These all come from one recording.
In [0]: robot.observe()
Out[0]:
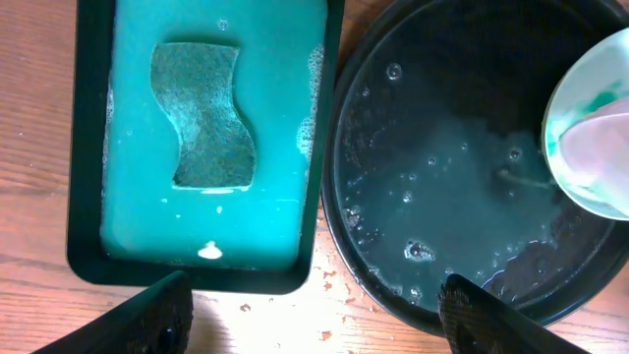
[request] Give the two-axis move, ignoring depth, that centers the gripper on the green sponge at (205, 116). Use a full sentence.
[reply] Aligning the claw with the green sponge at (205, 116) in the gripper's frame takes 9.1 centimetres left and 0.2 centimetres up.
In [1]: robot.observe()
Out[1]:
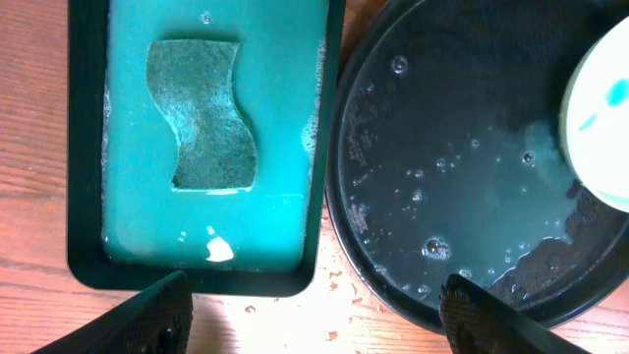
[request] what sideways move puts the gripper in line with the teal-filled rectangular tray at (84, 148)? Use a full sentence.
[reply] The lateral move that lines the hand up with the teal-filled rectangular tray at (84, 148) is 17.7 centimetres left.
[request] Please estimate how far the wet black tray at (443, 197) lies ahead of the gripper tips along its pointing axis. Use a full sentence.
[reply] Along the gripper's pointing direction, the wet black tray at (443, 197) lies ahead of the fingertips by 19.4 centimetres.
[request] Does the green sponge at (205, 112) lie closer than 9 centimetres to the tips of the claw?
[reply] no
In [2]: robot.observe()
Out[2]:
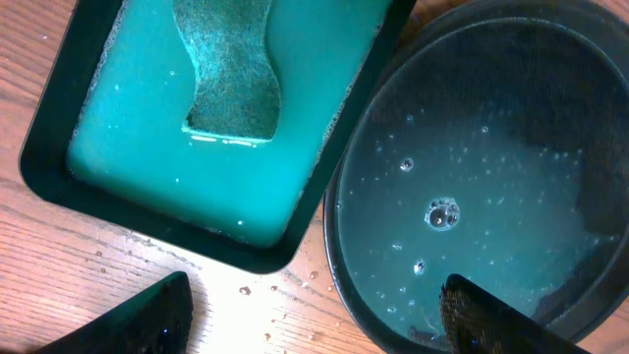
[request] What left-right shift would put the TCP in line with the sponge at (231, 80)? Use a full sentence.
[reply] The left/right gap between the gripper fingers and the sponge at (231, 80) measures 5.8 centimetres left.
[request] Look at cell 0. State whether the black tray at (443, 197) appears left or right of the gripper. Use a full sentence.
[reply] To line up with the black tray at (443, 197), the gripper must shift right.
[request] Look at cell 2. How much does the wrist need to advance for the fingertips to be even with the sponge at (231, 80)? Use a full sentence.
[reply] Measured along the approach axis, the fingertips are short of the sponge at (231, 80) by 15.4 centimetres.
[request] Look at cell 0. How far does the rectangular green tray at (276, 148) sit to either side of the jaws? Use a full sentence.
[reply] Taken left-right from the claw, the rectangular green tray at (276, 148) is located 3.6 centimetres left.
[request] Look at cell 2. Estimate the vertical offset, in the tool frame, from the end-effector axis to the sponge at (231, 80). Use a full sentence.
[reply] For the arm to point straight at the sponge at (231, 80), its up/down shift in the gripper's own frame is 3.6 centimetres up.
